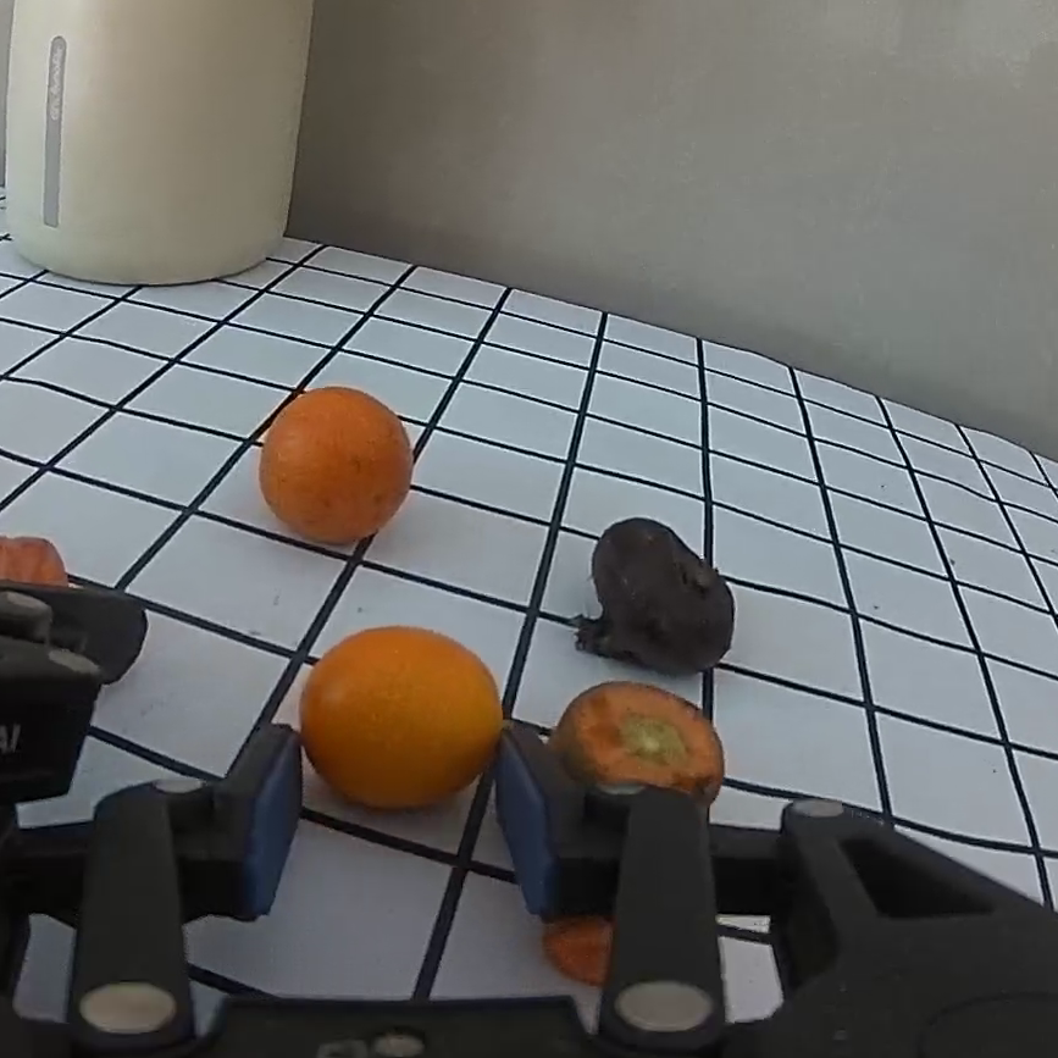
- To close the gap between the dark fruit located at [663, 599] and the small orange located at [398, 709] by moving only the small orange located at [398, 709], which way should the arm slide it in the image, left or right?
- right
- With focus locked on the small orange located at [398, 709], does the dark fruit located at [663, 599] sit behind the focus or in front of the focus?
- behind the focus
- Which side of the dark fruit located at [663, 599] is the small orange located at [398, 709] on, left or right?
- left
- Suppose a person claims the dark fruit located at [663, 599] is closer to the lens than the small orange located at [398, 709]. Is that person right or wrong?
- wrong
